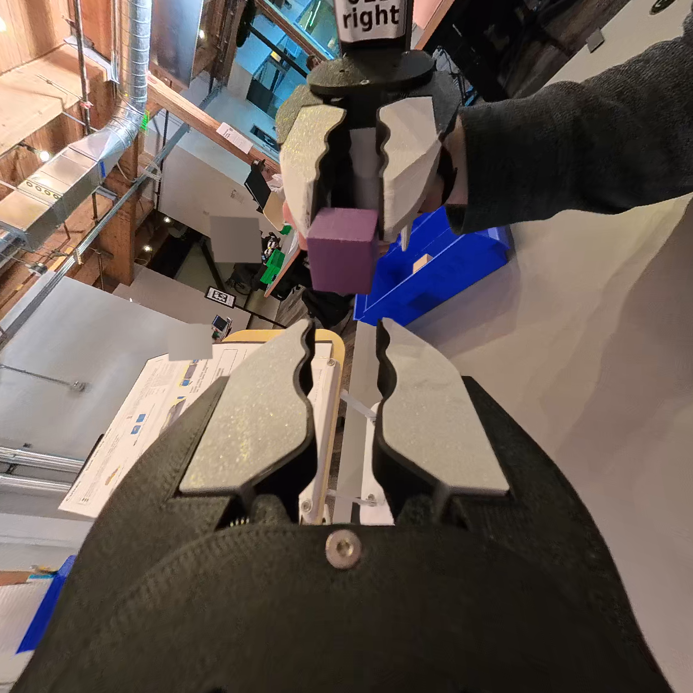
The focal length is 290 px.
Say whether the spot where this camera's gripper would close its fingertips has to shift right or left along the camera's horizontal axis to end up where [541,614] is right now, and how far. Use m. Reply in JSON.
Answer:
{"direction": "right", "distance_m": 0.028}

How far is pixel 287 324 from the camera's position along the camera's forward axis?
461.6cm

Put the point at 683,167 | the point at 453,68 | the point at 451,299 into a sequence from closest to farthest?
the point at 683,167, the point at 451,299, the point at 453,68

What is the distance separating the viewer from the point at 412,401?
83 mm

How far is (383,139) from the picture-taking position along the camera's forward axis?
14.4cm

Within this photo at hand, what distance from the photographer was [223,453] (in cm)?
6.8

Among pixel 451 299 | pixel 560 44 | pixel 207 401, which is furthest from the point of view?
pixel 560 44

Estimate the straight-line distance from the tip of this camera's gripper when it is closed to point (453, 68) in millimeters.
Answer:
3560

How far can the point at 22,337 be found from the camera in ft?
11.360

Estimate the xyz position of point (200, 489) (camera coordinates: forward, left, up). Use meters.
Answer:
(0.062, 0.031, -0.030)

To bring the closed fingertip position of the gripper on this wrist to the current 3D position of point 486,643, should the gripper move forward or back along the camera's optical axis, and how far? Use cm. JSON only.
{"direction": "back", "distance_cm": 10.3}

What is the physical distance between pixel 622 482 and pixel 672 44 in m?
0.340

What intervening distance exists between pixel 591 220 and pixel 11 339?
5.211 metres

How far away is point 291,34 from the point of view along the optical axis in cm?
475.9

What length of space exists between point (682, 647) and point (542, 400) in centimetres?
19.8

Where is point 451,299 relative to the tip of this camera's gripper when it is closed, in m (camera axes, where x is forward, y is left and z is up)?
(0.387, -0.192, 0.075)

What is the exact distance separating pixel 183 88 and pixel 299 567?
5.515m

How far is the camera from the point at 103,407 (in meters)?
3.638

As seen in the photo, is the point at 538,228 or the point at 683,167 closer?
the point at 683,167

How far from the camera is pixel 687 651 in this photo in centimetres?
19.7

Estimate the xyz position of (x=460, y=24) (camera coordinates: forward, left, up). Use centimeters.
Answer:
(135.9, -53.2, 150.6)

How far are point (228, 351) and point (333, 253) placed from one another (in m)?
0.448

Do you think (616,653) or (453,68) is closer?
(616,653)

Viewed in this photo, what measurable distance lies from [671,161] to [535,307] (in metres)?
0.191

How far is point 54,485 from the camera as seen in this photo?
302.6 centimetres

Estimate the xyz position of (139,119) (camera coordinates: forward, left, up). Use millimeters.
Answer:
(3463, 2470, 2702)

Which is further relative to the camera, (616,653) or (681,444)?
(681,444)
